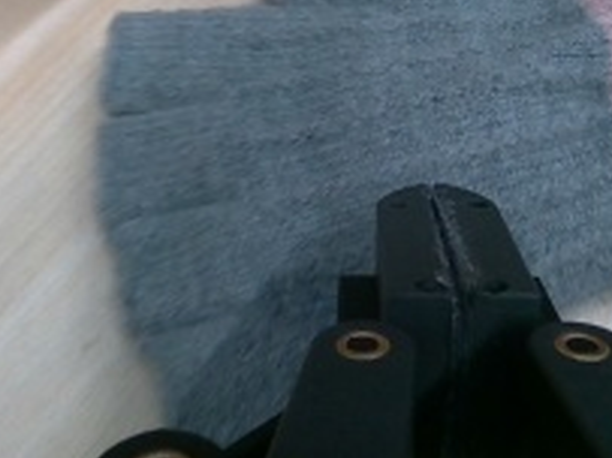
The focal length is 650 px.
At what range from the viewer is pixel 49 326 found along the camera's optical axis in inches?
5.19

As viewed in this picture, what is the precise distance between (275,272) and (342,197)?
18 mm

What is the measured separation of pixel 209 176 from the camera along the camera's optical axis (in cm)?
12.2

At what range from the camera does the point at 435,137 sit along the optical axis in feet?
0.38

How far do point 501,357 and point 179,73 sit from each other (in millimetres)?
88

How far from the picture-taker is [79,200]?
5.55 inches

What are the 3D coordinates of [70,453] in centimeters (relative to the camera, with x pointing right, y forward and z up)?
(-4.2, 12.4, -4.0)

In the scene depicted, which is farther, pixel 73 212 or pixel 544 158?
pixel 73 212

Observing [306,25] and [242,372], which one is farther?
[306,25]

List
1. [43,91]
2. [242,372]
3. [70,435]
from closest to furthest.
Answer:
[242,372]
[70,435]
[43,91]

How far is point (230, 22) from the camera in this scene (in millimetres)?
137

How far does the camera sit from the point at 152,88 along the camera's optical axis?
0.439 feet

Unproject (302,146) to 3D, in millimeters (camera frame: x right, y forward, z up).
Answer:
(0, 122, 16)

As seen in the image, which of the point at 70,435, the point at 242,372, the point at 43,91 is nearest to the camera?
the point at 242,372

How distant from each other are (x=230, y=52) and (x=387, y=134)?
0.04m

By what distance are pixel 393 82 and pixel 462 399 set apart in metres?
0.07

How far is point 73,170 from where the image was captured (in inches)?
5.64

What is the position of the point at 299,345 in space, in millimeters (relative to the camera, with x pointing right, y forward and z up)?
(-1, 104, -18)

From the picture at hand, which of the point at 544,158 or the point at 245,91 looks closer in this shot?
the point at 544,158

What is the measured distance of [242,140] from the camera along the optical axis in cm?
12.5

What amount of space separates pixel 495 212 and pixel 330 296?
31 mm

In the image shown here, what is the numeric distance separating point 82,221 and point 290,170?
0.157 ft

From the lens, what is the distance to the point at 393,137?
11.7 centimetres
